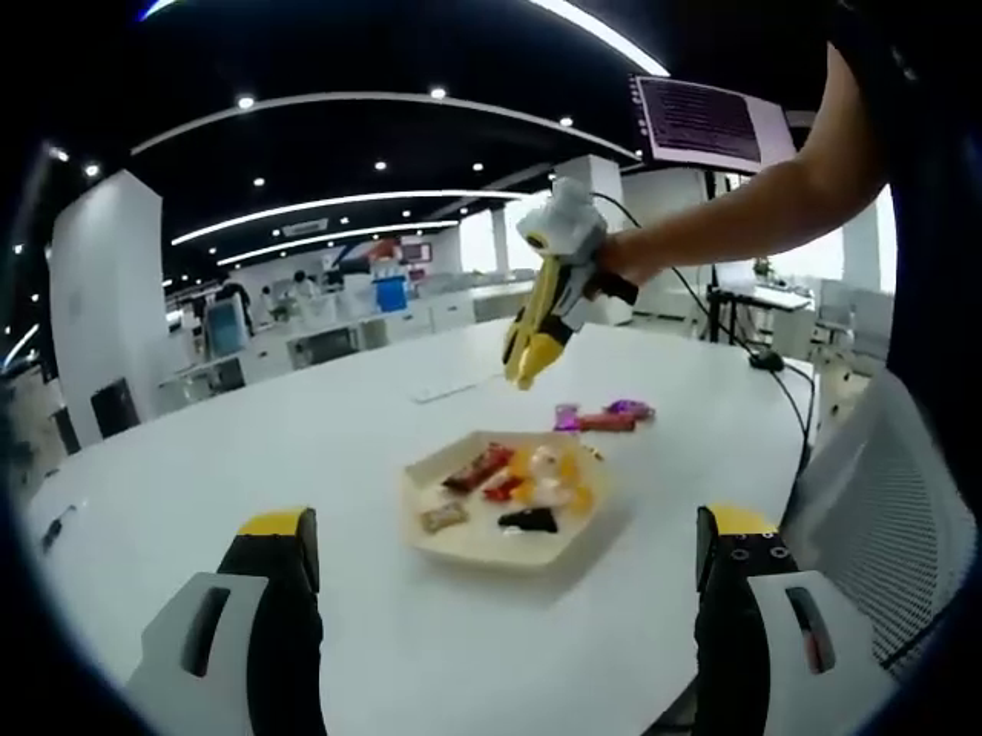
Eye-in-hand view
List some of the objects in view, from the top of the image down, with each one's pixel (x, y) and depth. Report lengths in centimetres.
monitor: [408, 252], 514.3 cm
monitor: [350, 266], 554.8 cm
purple wrapped candy: [639, 410], 44.7 cm
purple wrapped candy: [566, 416], 46.2 cm
red wrapped snack: [596, 422], 44.0 cm
red wrapped snack: [496, 457], 36.8 cm
red wrapped snack: [500, 492], 31.1 cm
black wrapped candy: [540, 519], 27.0 cm
brown wrapped snack: [431, 522], 28.3 cm
beige tray: [479, 542], 26.1 cm

